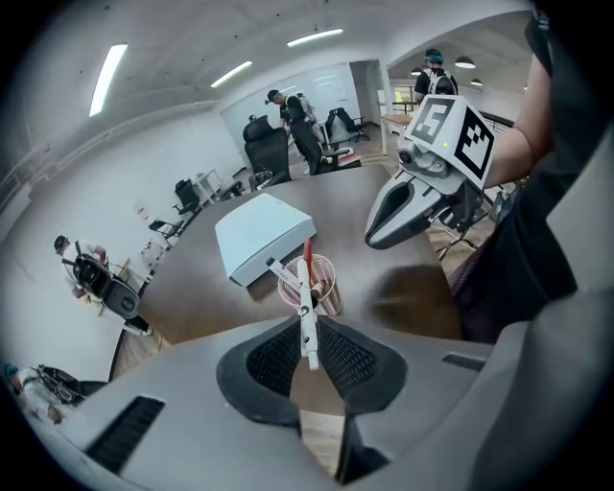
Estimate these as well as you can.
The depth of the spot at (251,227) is 15.8 inches.
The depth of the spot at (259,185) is 45.7 inches.
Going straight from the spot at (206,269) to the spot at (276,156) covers 42.4 inches.
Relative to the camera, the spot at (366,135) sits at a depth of 141.5 inches.
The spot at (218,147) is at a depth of 151.8 inches.
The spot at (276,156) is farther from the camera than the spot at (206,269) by 26.2 inches.
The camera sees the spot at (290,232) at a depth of 13.7 inches.
